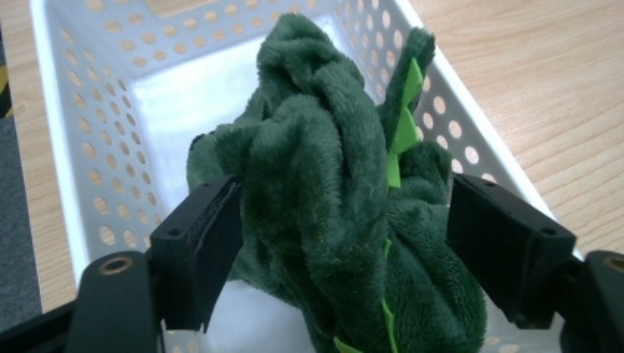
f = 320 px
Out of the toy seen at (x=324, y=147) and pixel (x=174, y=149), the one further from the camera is pixel (x=174, y=149).
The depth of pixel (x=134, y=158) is 184 millimetres.
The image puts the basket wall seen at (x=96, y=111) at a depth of 164 millimetres.
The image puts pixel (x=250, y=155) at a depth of 110 millimetres.
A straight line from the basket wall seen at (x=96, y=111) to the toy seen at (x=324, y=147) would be 134 millimetres long.
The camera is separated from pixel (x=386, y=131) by 117 millimetres.
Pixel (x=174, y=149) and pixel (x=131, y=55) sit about 67 millimetres from each other.
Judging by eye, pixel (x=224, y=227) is 82 millimetres from the camera.
